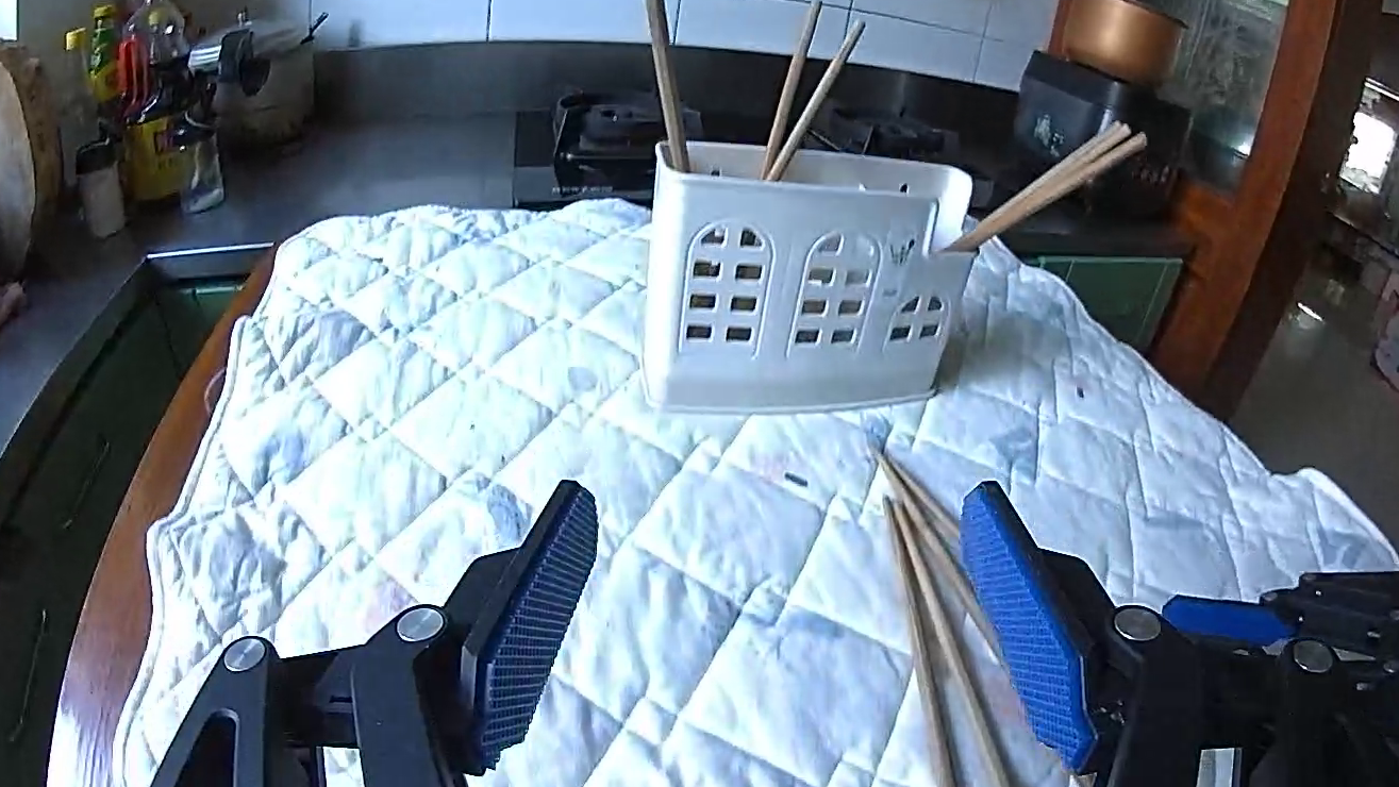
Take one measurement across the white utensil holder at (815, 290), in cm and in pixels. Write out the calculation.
Actual span ~ 15.8 cm
Edges: (801, 411), (819, 152)
Apparent span = sqrt((819 - 801)**2 + (411 - 152)**2) = 260 px
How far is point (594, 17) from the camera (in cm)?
100.2
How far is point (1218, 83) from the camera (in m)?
1.016
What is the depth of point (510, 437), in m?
0.336
